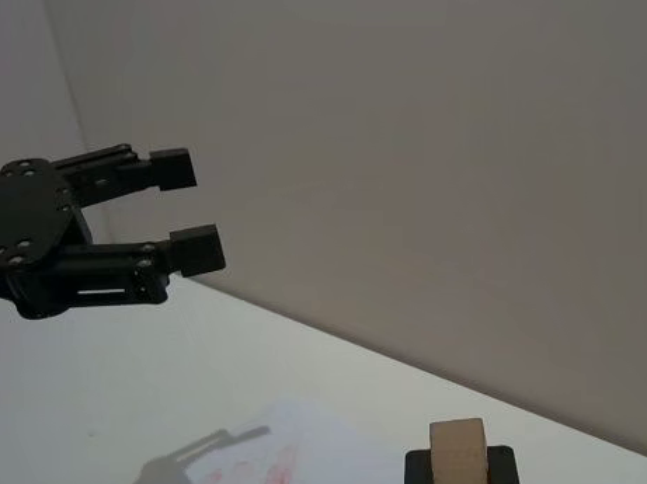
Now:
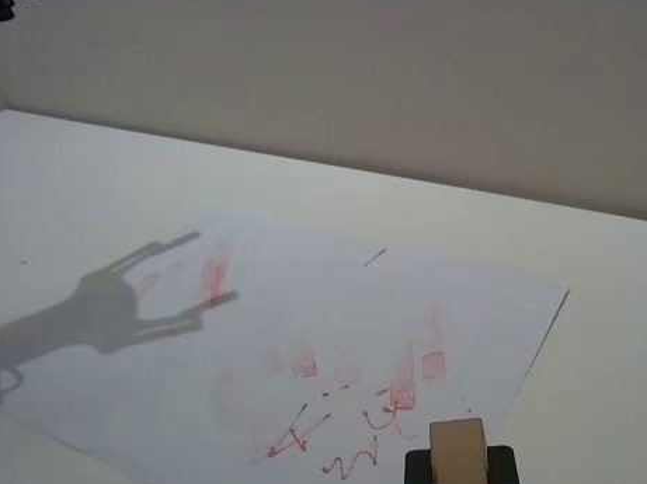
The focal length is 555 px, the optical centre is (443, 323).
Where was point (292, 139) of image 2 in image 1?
[371, 333]
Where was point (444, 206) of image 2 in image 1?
[516, 436]
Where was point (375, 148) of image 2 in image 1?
[452, 358]
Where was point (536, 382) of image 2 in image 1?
out of view
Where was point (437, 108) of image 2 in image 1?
[522, 339]
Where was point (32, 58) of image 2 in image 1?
[148, 216]
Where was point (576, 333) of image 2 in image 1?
out of view
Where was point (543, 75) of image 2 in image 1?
[637, 334]
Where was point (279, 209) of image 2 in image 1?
[350, 412]
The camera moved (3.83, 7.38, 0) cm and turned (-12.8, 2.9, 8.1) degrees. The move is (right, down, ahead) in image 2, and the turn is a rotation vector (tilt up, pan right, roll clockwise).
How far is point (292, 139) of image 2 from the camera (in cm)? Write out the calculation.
Same point in image 1: (371, 333)
Lens distortion: small
With the camera's turn undone = (371, 333) rotated by (12.8, -2.9, -8.1) degrees = (334, 220)
Parallax in y = 220 - 139 = 81 px
Pixels from centre = 220 - 323 = -103 px
Depth = (focal length * move down - pixels from centre * move ahead) / parallax = (555 * 7.38 - (-103) * 0) / 81 = (4095.9 - 0) / 81 = 4095.9 / 81 = 50.6 cm
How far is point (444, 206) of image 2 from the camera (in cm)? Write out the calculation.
Same point in image 1: (516, 436)
Lens distortion: small
With the camera's turn undone = (516, 436) rotated by (12.8, -2.9, -8.1) degrees = (493, 301)
Parallax in y = 301 - 206 = 95 px
Pixels from centre = 301 - 323 = -22 px
Depth = (focal length * move down - pixels from centre * move ahead) / parallax = (555 * 7.38 - (-22) * 0) / 95 = (4095.9 - 0) / 95 = 4095.9 / 95 = 43.1 cm
